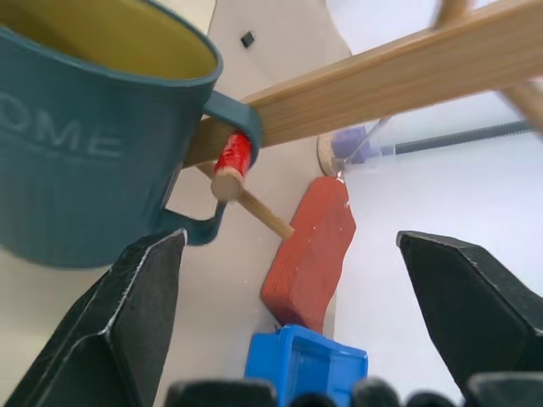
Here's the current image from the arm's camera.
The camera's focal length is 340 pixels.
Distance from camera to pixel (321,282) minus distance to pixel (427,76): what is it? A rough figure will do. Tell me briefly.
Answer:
About 31 centimeters further away.
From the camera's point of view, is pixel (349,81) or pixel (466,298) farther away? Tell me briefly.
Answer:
Pixel (349,81).
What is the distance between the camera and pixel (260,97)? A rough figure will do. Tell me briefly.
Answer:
About 15 centimeters from the camera.
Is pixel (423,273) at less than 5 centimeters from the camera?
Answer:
nope
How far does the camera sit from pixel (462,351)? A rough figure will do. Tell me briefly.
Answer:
Roughly 7 centimeters.
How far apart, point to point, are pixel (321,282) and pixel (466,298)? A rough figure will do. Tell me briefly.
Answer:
Looks like 36 centimeters.
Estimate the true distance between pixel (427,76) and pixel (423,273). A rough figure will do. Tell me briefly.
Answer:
About 7 centimeters, straight-line.
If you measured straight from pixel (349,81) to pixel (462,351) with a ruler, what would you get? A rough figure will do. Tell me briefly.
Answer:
Straight line: 10 centimeters.
